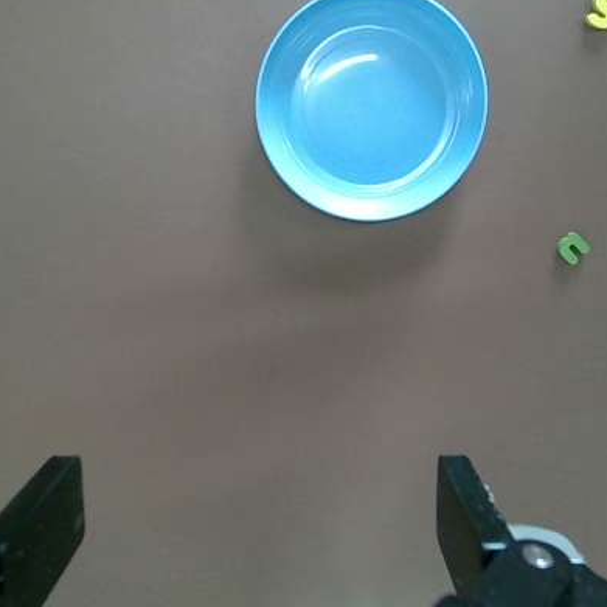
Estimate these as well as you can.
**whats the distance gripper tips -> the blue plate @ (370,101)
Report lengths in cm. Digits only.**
41.1

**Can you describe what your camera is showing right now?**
A shiny blue plate sits on a plain brownish surface with a small green letter and part of a yellow character to its right, and my dark gripper fingers show at the bottom corners.

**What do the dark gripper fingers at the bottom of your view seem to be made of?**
They look like black plastic or coated metal.

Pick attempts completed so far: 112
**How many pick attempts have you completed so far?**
112 pick attempts

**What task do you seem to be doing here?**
I may be about to pick up or move something on the table, but nothing is in my grip yet, so the exact task isn't clear.

